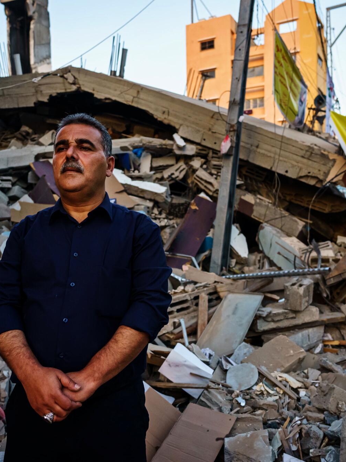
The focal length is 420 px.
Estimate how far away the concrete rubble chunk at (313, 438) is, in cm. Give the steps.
Endpoints: (309, 424), (309, 450)
Real span ≈ 18.4 cm
Span in the image = 450 − 424 = 26 px
Distance from the camera = focal length × real span / span in the image = 420 × 18.4 / 26 = 297.2 cm
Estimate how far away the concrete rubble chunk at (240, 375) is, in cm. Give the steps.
Endpoints: (226, 377), (258, 377)
Real span ≈ 29.6 cm
Span in the image = 258 − 226 = 32 px
Distance from the camera = focal length × real span / span in the image = 420 × 29.6 / 32 = 388.5 cm
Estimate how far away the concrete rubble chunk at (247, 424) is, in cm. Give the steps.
Endpoints: (227, 435), (263, 426)
Real span ≈ 26.3 cm
Span in the image = √((263 − 227)² + (435 − 426)²) = 37 px
Distance from the camera = focal length × real span / span in the image = 420 × 26.3 / 37 = 298.5 cm
